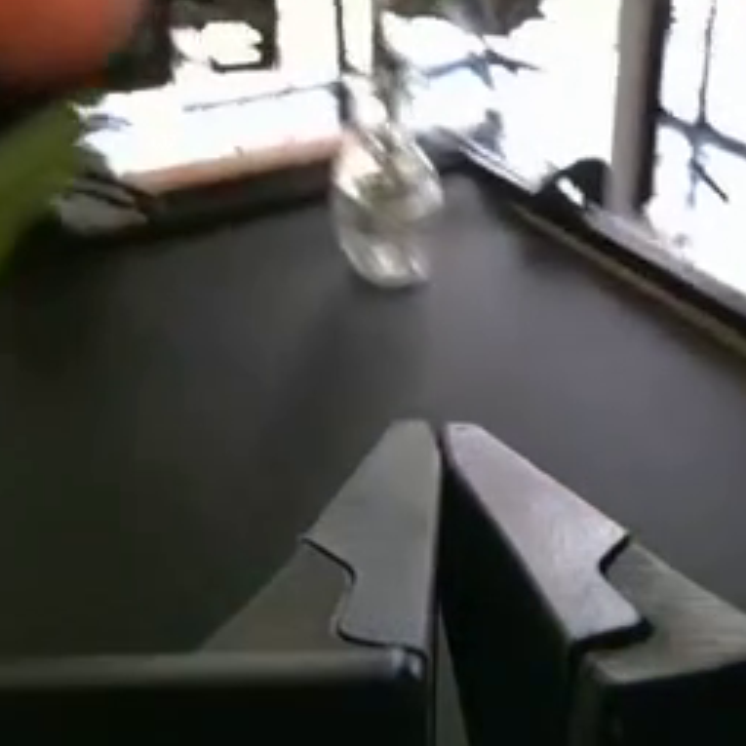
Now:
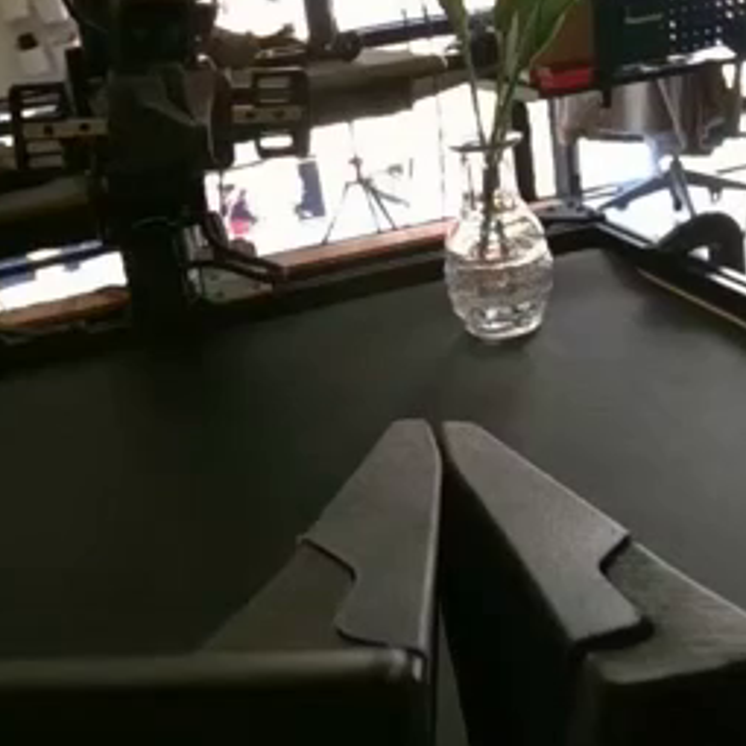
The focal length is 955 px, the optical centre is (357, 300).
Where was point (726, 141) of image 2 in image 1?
[525, 23]
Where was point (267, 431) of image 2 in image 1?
[169, 388]
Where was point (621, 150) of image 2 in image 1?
[431, 29]
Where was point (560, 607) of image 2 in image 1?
on the gripper
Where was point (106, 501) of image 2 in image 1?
[11, 474]
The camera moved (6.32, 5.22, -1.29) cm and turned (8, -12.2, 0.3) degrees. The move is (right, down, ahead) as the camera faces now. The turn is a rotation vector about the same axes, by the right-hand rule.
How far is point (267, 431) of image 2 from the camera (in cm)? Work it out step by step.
Same point in image 1: (169, 388)
Lens distortion: small
Corrected for the turn = (169, 388) rotated by (-8, 12.2, -0.3) degrees = (374, 523)
Disparity in x = 374 - 267 = 107 px
Pixels from centre = 374 - 357 = 17 px
Depth = (focal length * move right - pixels from centre * move ahead) / disparity = (955 * 6.32 - 17 * (-1.29)) / 107 = (6035.6 - (-21.93)) / 107 = 6057.53 / 107 = 56.6 cm
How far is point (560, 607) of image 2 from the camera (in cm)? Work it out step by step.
Same point in image 1: it moves with the camera, so can't triangulate
Depth ≈ 6.5 cm
